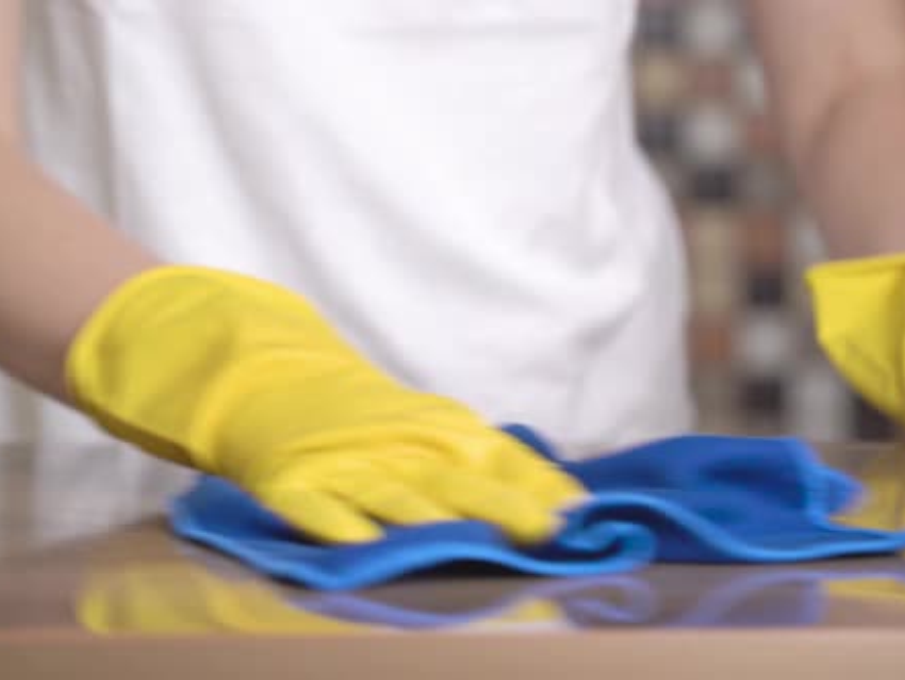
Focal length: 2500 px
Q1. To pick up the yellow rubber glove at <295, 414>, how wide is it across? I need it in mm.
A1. about 93 mm

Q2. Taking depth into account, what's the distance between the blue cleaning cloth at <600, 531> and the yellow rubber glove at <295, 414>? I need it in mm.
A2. about 192 mm

